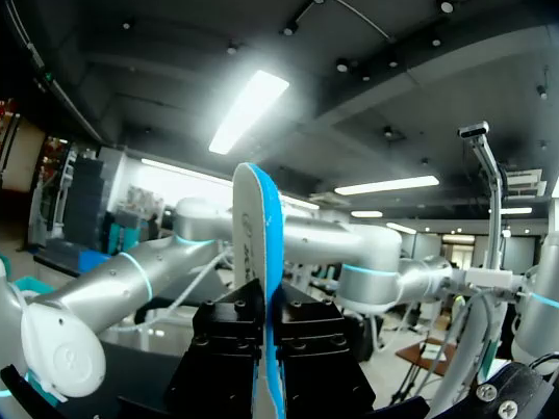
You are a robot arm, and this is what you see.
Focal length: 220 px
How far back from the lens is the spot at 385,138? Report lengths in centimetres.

289 centimeters

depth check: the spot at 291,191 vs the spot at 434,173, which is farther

the spot at 291,191

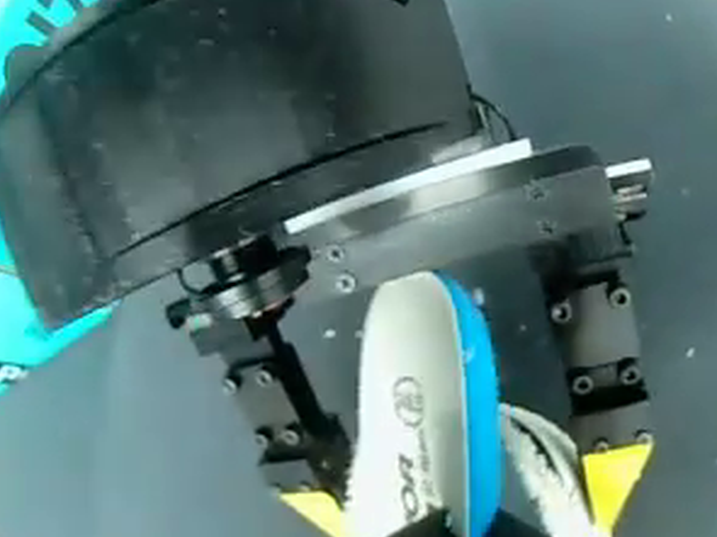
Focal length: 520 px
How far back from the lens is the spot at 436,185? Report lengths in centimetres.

10 centimeters

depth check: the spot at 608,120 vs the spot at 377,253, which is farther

the spot at 608,120

